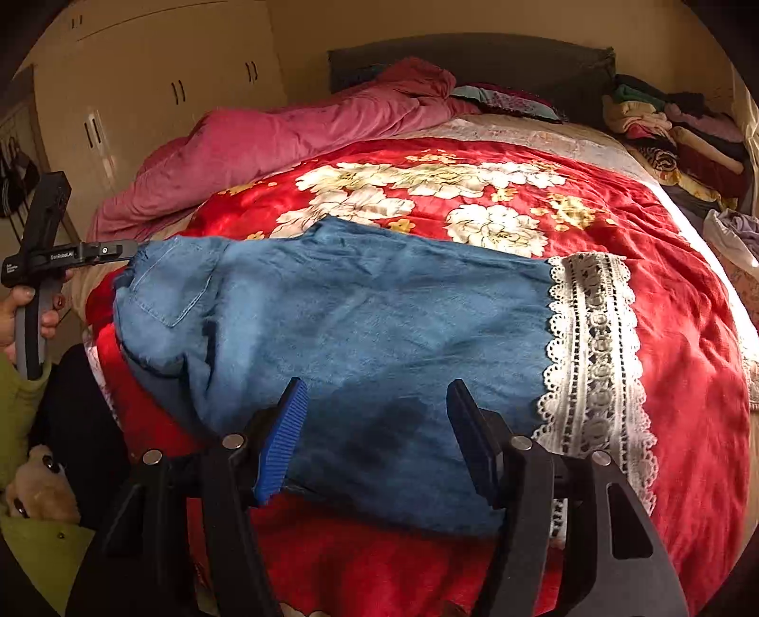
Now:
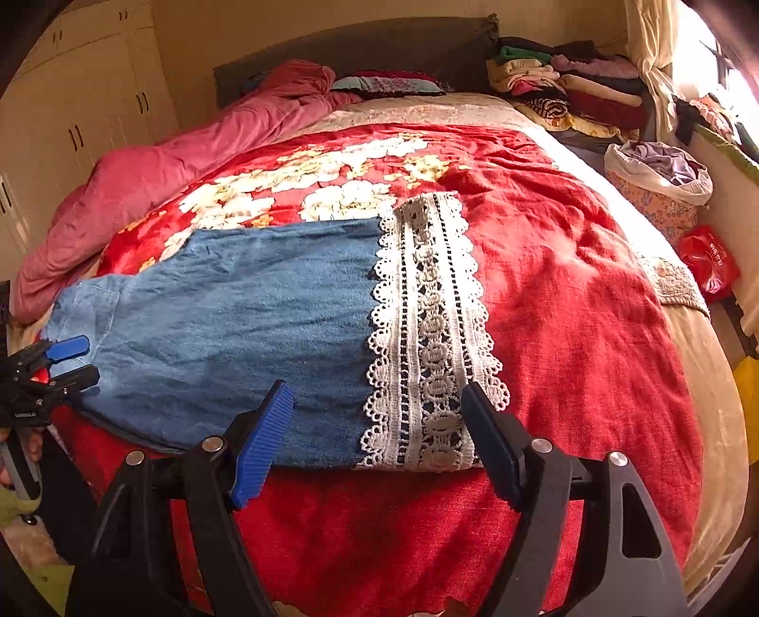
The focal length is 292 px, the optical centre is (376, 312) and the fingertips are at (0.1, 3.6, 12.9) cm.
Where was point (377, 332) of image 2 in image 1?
[547, 396]
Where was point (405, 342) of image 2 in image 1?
[573, 412]
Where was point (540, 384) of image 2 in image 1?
[662, 477]
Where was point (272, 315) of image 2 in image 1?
[433, 348]
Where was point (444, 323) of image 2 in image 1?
[612, 399]
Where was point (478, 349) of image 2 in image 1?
[636, 427]
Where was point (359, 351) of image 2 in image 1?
[527, 413]
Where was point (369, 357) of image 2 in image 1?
[535, 421]
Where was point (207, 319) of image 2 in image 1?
[349, 331]
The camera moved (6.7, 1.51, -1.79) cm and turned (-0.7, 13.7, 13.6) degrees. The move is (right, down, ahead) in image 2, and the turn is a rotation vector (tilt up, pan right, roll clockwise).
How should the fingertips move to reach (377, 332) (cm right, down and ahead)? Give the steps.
Match in image 1: (547, 396)
Lens distortion: too large to triangulate
Estimated depth: about 16.5 cm
Right of the camera = (x - centre x) * depth / focal length = (377 - 376) * 16.5 / 292 = 0.1 cm
Down from the camera = (y - centre y) * depth / focal length = (332 - 312) * 16.5 / 292 = 1.1 cm
Offset = (right, down, depth) - fingertips = (0.1, 1.1, 16.5) - (0.1, 3.6, 12.9) = (0.0, -2.5, 3.6) cm
Between the fingers? no
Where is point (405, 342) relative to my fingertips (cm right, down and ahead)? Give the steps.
Match in image 1: (573, 412)
Lens distortion: too large to triangulate
Estimated depth: about 15.9 cm
Right of the camera = (x - centre x) * depth / focal length = (405 - 376) * 15.9 / 292 = 1.6 cm
Down from the camera = (y - centre y) * depth / focal length = (342 - 312) * 15.9 / 292 = 1.6 cm
Offset = (right, down, depth) - fingertips = (1.6, 1.6, 15.9) - (0.1, 3.6, 12.9) = (1.5, -2.0, 3.0) cm
Between the fingers? no
